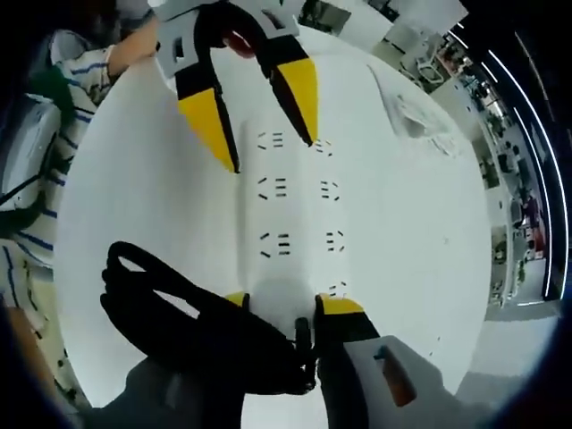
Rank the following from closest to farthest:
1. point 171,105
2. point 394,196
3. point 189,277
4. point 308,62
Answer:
point 308,62 → point 189,277 → point 171,105 → point 394,196

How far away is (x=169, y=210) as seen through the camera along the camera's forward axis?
15.3cm

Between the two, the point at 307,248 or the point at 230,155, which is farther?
the point at 307,248

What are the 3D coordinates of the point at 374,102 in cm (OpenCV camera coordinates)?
(16.5, -20.4, 27.2)

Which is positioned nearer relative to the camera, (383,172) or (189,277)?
(189,277)

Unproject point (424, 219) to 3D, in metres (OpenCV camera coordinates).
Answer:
(0.231, 0.008, 0.248)

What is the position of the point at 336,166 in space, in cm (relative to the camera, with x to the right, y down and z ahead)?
(6.0, -5.5, 20.8)

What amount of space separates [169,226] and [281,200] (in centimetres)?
10.6

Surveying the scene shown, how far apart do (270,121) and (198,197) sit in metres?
0.116

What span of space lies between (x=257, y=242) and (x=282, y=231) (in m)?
0.024

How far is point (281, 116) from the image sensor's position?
8.06 inches

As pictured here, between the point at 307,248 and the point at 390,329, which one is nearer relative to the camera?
the point at 307,248

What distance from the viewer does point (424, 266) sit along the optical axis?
0.231 meters

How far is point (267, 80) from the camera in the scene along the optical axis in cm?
21.4

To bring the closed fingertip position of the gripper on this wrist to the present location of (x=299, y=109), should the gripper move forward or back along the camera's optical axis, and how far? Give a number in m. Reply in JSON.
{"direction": "back", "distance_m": 0.036}

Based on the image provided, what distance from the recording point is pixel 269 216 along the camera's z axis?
0.155 metres

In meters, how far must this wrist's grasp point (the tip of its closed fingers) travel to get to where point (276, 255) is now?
0.035

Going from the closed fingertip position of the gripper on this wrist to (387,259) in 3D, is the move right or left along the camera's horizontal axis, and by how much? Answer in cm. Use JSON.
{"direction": "right", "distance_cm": 11.9}

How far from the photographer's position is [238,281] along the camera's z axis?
159mm

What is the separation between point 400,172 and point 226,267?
0.897 ft

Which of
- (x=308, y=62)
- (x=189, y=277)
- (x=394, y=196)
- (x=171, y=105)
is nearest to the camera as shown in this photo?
(x=308, y=62)

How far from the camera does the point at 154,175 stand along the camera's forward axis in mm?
154

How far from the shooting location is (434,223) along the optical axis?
0.257 metres

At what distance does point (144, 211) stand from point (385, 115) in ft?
1.256

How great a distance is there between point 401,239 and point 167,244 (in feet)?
0.911

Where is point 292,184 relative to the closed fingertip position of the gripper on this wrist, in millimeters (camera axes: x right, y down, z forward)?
(-4, -82, 38)

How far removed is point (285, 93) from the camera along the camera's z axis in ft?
0.303
